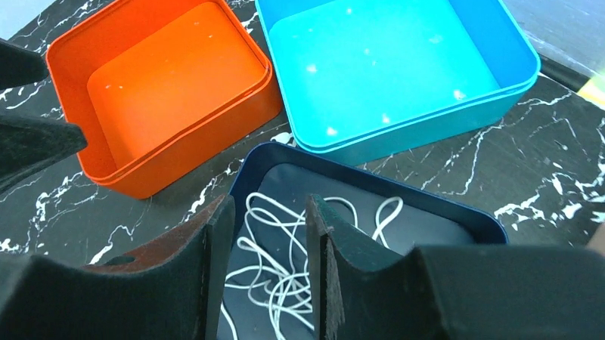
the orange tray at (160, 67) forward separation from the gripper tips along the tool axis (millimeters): 237
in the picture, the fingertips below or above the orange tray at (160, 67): below
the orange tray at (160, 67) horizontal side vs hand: left
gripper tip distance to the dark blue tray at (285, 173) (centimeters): 14.8
